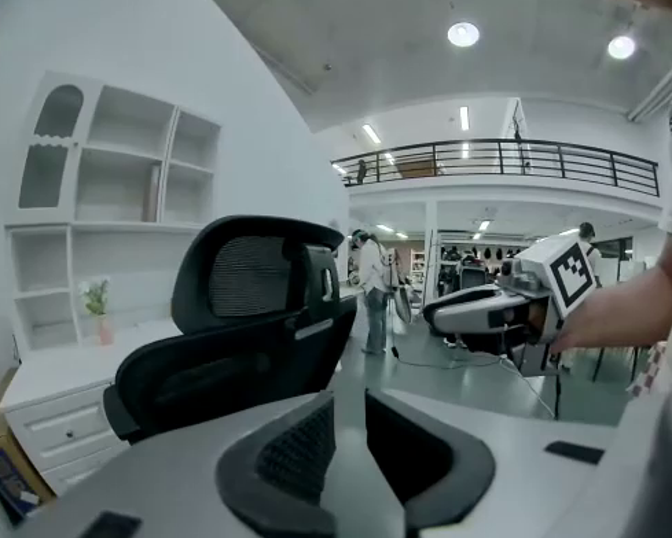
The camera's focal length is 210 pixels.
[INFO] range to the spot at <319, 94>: 494 centimetres
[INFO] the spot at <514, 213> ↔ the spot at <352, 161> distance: 467 centimetres
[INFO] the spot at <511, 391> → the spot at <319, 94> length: 741 centimetres
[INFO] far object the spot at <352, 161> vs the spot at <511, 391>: the spot at <352, 161>
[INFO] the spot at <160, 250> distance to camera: 95 centimetres
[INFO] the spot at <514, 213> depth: 378 centimetres
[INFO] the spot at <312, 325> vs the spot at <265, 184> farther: the spot at <265, 184>
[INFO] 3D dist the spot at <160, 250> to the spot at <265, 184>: 89 centimetres
